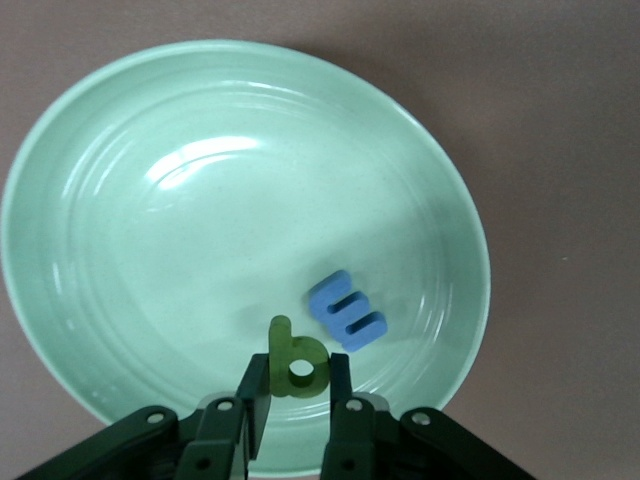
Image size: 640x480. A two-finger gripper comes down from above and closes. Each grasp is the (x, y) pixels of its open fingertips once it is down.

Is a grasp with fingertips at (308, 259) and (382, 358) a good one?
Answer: Yes

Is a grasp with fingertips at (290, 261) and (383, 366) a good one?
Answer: Yes

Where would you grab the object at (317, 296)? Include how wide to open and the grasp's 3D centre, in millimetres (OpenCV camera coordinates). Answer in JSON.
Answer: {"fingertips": [[305, 271], [381, 352]], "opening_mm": 55, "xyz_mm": [10, 32, 179]}

